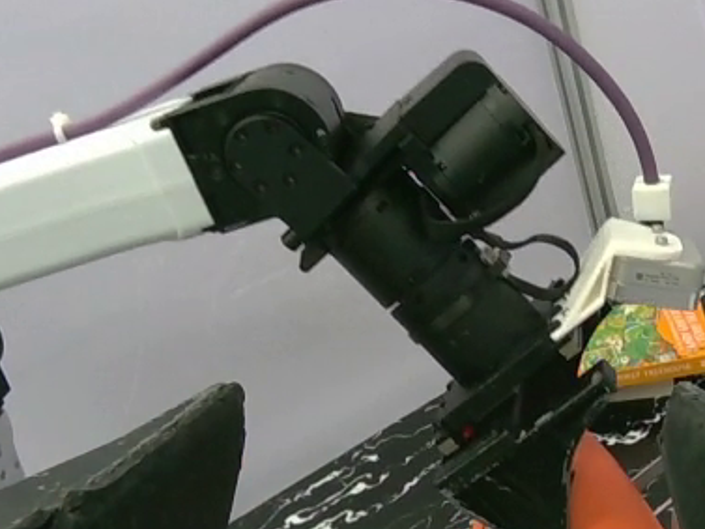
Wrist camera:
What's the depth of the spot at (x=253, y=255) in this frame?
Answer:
84.6 centimetres.
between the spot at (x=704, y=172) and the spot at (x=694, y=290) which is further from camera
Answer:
The spot at (x=704, y=172).
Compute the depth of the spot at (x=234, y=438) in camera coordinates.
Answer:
14.6 centimetres.
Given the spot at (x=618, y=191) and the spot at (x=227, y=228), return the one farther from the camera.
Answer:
The spot at (x=618, y=191).
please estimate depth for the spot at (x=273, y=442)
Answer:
90.4 centimetres.
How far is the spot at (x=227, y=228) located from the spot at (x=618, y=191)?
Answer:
75.0 centimetres.
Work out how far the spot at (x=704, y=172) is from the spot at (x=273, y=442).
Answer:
60.5 centimetres.
